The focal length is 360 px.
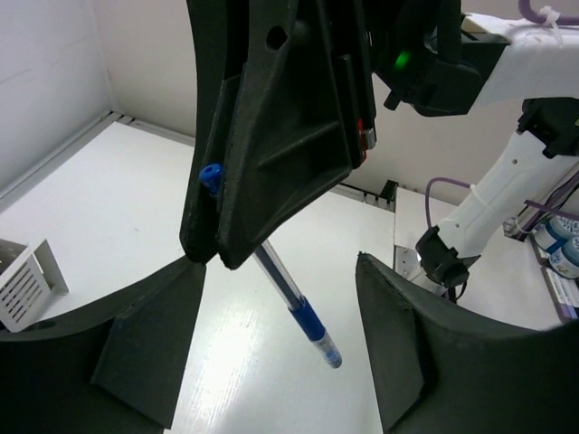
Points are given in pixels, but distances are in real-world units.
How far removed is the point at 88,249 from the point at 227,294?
9.77 inches

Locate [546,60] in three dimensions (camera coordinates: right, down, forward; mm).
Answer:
(202, -125, 280)

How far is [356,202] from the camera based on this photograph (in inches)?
32.42

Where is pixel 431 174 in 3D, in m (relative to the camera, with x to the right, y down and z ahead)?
(0.334, -0.105, 0.853)

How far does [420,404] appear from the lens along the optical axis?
0.078m

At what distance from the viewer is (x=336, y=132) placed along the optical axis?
0.506 feet

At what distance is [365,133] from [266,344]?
1.487 ft

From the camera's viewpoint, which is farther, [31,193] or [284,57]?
[31,193]

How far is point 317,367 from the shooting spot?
53.9 centimetres

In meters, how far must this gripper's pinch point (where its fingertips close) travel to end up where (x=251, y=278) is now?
0.487

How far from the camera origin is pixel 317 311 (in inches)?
23.79

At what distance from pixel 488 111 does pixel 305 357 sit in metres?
0.603

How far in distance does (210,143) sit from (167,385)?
0.083 meters

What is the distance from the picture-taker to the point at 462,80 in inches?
9.58

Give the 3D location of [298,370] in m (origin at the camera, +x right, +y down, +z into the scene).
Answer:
(0.009, 0.229, 0.530)

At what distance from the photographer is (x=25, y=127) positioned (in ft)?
2.250

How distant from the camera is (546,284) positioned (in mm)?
757

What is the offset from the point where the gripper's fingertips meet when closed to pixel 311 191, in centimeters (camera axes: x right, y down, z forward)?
(1.5, -3.0, 0.2)

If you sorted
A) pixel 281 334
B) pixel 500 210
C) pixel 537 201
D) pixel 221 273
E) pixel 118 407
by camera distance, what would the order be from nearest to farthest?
pixel 118 407 < pixel 500 210 < pixel 281 334 < pixel 221 273 < pixel 537 201

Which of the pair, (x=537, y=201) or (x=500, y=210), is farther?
(x=537, y=201)

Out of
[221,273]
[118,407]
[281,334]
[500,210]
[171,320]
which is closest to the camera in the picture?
[118,407]

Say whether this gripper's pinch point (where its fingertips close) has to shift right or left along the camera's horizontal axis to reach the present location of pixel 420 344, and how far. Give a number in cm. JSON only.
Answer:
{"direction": "right", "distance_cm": 3.4}

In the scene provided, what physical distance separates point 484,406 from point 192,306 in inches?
4.16

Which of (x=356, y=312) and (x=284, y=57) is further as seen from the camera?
(x=356, y=312)

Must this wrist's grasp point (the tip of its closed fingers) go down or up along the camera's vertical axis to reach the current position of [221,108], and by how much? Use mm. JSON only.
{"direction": "up", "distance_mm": 59}

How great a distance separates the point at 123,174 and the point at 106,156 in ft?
0.228

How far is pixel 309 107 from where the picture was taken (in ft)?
0.497
